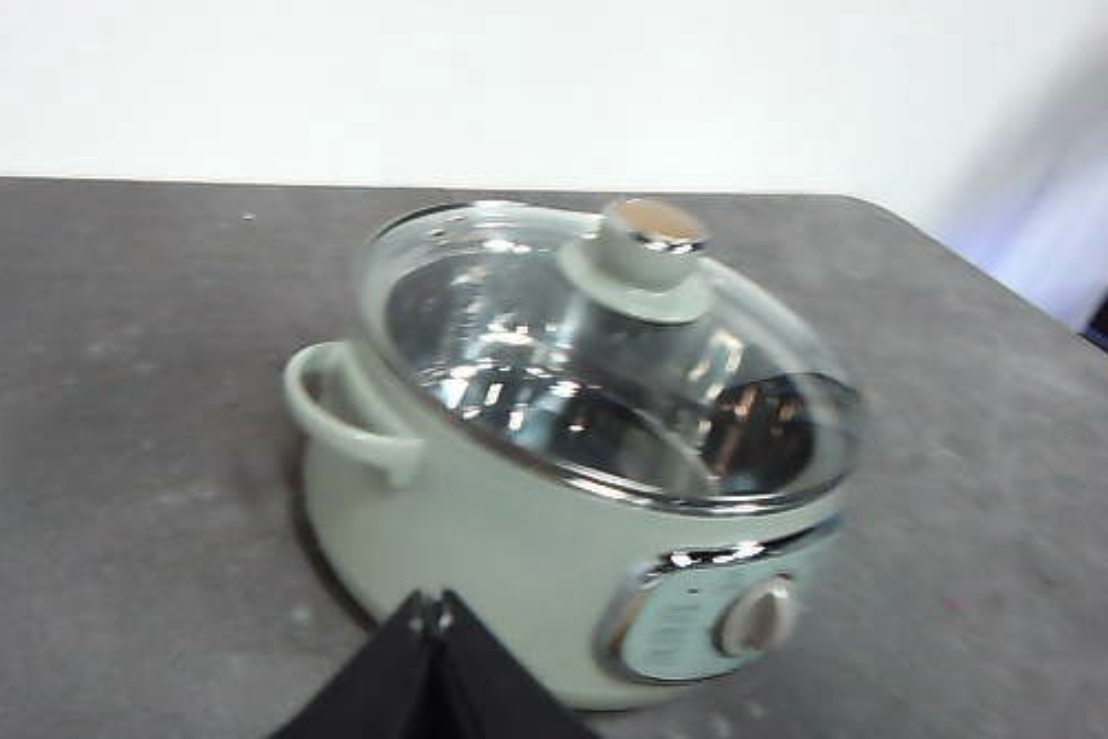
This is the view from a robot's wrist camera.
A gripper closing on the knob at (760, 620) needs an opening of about 3.4 cm.
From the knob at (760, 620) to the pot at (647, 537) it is 6.7 cm.
